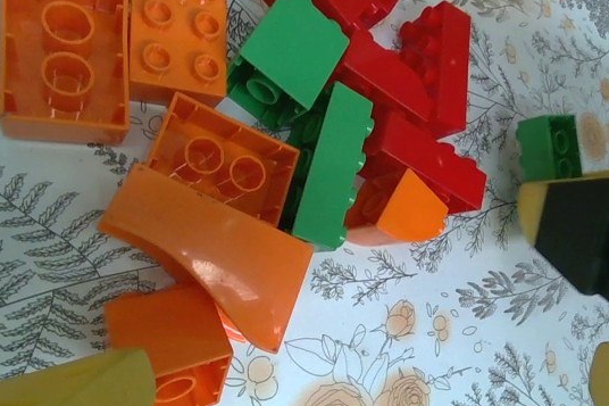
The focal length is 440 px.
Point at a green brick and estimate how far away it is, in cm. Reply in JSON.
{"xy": [547, 139], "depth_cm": 25.3}
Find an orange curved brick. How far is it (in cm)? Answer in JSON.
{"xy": [251, 265], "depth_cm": 14.2}
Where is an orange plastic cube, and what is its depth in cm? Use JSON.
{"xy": [61, 89], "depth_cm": 13.6}
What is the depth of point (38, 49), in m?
0.13
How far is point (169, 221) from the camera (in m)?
0.13
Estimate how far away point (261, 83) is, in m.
0.16
